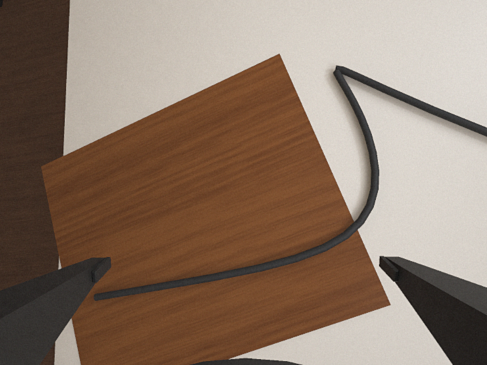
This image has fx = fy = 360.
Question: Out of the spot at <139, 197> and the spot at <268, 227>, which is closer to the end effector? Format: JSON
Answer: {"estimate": "spot at <268, 227>"}

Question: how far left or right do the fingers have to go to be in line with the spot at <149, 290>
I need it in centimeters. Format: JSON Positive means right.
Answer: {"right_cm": -8.7}

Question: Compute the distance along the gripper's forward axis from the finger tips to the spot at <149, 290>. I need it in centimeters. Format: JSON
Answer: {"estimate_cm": 17.4}

